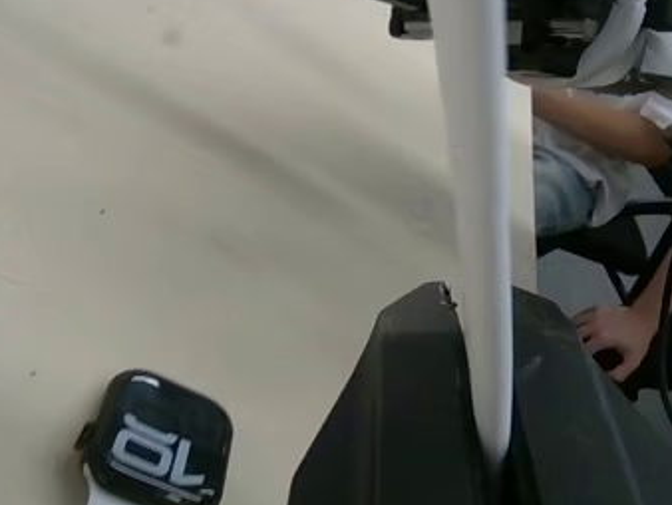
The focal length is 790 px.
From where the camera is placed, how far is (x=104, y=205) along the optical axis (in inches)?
10.02

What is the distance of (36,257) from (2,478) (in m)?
0.069

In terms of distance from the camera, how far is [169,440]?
0.195 m

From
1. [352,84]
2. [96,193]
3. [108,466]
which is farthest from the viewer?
[352,84]

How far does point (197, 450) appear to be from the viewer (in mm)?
196

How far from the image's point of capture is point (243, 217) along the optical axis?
286 mm

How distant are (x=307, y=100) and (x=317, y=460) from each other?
0.314m

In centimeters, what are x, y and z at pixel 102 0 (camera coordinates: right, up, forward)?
(-9.7, 10.5, 33.4)

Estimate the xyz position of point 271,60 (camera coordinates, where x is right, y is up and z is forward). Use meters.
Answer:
(-0.030, 0.091, 0.376)

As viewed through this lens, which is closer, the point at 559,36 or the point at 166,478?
the point at 166,478

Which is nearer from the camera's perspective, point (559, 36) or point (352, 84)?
point (559, 36)

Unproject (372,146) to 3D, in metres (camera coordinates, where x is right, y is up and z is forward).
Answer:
(0.018, 0.050, 0.372)

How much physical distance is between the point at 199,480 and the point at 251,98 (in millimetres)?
195

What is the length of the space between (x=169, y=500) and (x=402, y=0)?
0.172m

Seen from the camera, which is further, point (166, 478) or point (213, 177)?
point (213, 177)

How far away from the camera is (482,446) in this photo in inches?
2.49

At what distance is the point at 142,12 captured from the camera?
34.4 cm

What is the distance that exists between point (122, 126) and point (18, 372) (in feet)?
0.373

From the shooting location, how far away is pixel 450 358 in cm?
7.1

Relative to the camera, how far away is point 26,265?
22.4 cm

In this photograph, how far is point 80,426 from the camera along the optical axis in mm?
197

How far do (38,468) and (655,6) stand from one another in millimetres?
248

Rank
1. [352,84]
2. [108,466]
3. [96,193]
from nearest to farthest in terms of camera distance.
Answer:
[108,466]
[96,193]
[352,84]
